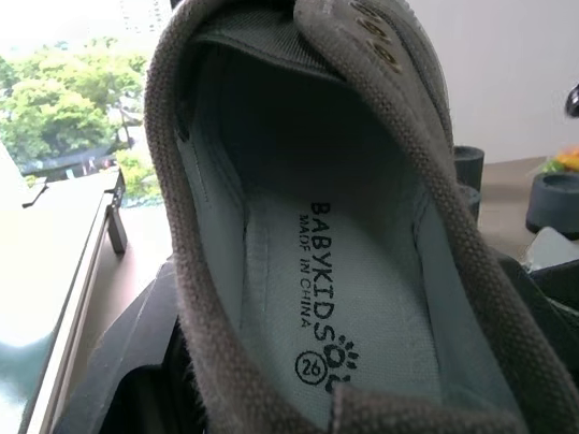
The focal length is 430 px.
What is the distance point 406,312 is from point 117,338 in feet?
0.20

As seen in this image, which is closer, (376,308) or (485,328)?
(485,328)

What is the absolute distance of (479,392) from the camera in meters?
0.06

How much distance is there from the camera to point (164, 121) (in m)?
0.07

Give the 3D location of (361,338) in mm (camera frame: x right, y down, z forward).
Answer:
(16, 28, 97)

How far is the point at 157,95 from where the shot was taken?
0.07m

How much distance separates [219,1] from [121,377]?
61mm

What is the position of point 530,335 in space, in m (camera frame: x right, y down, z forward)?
(0.034, 0.017, 0.058)

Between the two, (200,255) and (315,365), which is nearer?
(200,255)

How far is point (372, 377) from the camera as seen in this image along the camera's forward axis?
0.294ft

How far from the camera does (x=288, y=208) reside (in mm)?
117

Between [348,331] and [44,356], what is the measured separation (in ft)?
0.69

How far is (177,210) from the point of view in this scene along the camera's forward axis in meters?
0.07

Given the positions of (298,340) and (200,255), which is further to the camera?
(298,340)

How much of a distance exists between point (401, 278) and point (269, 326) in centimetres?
3.4

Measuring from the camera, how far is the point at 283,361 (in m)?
0.09

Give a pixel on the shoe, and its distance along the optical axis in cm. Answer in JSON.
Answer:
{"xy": [324, 293], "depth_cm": 10.2}

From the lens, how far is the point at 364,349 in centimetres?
9.5
